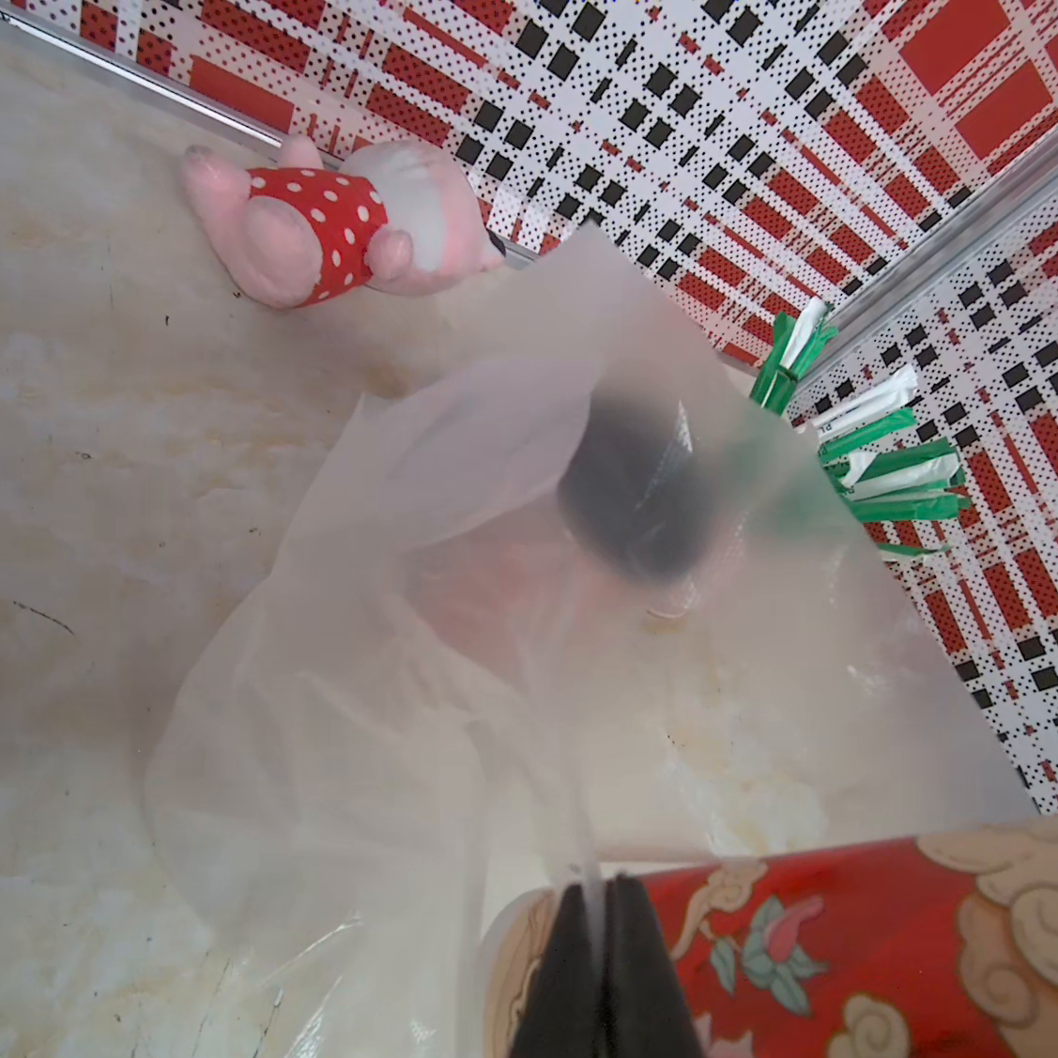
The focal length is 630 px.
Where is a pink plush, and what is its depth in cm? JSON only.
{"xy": [311, 232], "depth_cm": 35.0}
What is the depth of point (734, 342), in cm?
84.1
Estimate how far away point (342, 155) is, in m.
0.53
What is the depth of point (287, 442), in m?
0.37
